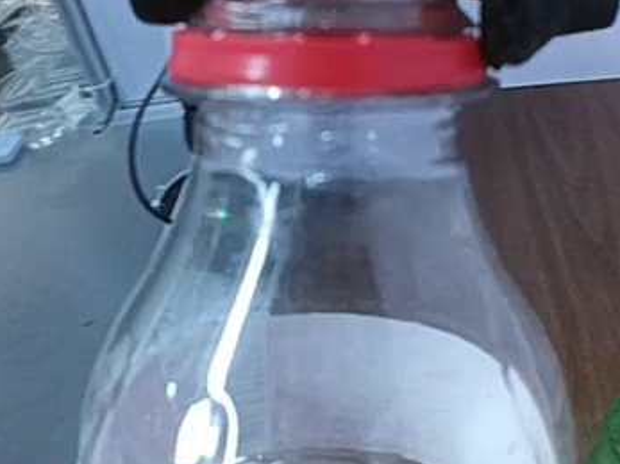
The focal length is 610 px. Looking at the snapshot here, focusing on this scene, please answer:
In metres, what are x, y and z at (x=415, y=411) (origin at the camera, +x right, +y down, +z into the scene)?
(0.009, 0.016, 0.052)

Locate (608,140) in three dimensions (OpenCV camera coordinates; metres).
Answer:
(0.301, -0.087, 0.556)

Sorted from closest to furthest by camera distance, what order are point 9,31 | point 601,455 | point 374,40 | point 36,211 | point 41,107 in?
point 374,40, point 601,455, point 36,211, point 41,107, point 9,31

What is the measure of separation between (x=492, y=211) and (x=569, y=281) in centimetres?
10.4

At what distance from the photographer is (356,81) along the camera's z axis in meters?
0.05

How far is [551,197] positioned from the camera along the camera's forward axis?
519 mm

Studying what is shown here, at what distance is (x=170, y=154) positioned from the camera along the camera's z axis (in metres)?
0.69

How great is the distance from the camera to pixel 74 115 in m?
0.79

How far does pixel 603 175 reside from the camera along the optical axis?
52.2 cm

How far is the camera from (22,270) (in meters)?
0.60

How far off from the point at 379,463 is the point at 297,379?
10mm

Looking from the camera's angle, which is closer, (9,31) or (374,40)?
(374,40)

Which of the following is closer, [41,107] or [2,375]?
[2,375]

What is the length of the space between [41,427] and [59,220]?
10.67 inches

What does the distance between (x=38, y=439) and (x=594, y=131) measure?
0.59 metres

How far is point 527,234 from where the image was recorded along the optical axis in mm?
495

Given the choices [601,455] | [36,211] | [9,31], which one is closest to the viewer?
[601,455]

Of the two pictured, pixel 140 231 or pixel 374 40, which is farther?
pixel 140 231

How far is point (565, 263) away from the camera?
462 mm

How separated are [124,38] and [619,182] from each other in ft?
1.99

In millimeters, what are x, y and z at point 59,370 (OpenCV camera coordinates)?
(-217, 124, 491)

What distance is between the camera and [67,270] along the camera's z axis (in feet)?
1.92
